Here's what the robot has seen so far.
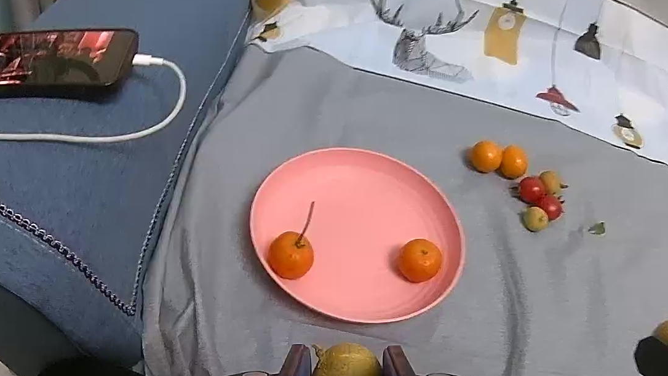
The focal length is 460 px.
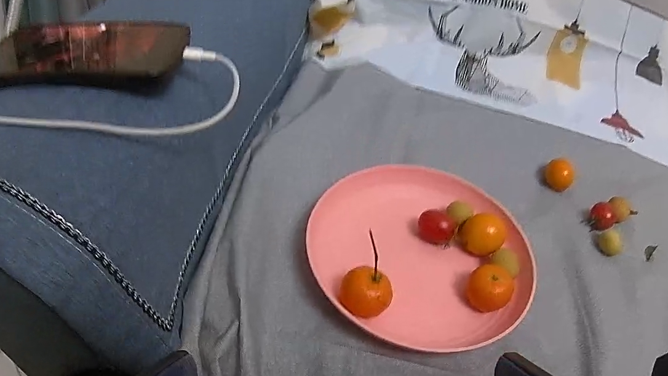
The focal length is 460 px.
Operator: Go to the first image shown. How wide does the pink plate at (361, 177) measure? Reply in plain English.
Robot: The pink plate at (361, 177) is approximately 199 millimeters in width.
